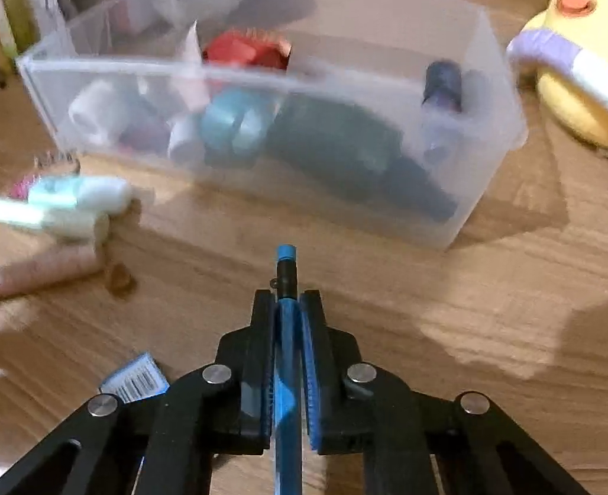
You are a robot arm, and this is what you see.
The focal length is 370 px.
Is the point at (92, 323) at a shallower depth than the point at (303, 68)? True or false?

true

which is nearer, the point at (324, 74) or the point at (363, 399)

the point at (363, 399)

Depth to the point at (327, 13), please. A rough figure will do.

23 centimetres

From the camera, how far is the point at (116, 280)? A rough figure will do.

15 centimetres

So how far away from us is the point at (435, 231) in this picture? A rough figure will do.

16 centimetres

